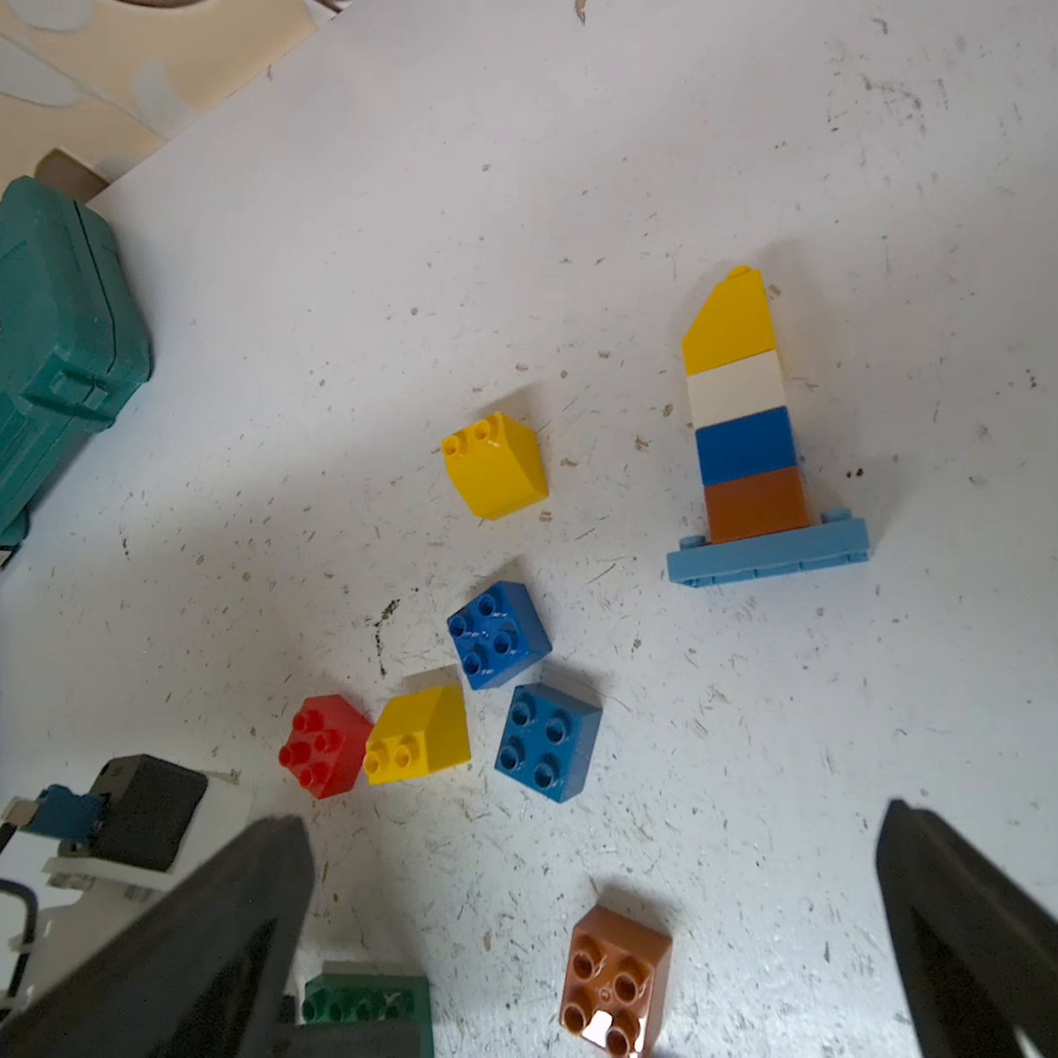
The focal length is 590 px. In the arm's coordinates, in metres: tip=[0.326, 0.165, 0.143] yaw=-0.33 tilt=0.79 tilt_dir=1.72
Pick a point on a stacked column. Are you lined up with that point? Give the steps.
Stacked column: pixel (748, 440)
Going straight down, the gripper lands at: (746, 748)
Gap right in the picture ≈ 0.012 m
Gap up in the picture ≈ 0.097 m
Picture right, in the arm's axes = (cos(yaw), sin(yaw)) = (cos(-0.33), sin(-0.33)) = (0.946, -0.324)
Picture up, in the arm's axes = (-sin(yaw), cos(yaw)) = (0.324, 0.946)
Move = gap right × picture right + gap up × picture up = 0.012 × (0.946, -0.324) + 0.097 × (0.324, 0.946) = (0.043, 0.088) m
Target = tip + move = (0.326, 0.165) + (0.043, 0.088) = (0.369, 0.253) m
Length of the move = √(0.043² + 0.088²) = 0.098 m
Lined up (within 0.02 m)? 0.098 ≥ 0.02, so no
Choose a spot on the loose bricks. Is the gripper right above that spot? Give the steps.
Loose bricks: pixel (547, 742)
Going straight down, the gripper lands at: (746, 748)
Gap right in the picture ≈ -0.070 m
Gap up in the picture ≈ -0.001 m
Picture right, in the arm's axes = (cos(yaw), sin(yaw)) = (cos(-0.33), sin(-0.33)) = (0.946, -0.324)
Picture up, in the arm's axes = (-sin(yaw), cos(yaw)) = (0.324, 0.946)
Move = gap right × picture right + gap up × picture up = -0.070 × (0.946, -0.324) + (-0.001) × (0.324, 0.946) = (-0.067, 0.022) m
Target = tip + move = (0.326, 0.165) + (-0.067, 0.022) = (0.259, 0.187) m
Length of the move = √((-0.067)² + 0.022²) = 0.071 m
Lined up (within 0.02 m)? 0.071 ≥ 0.02, so no
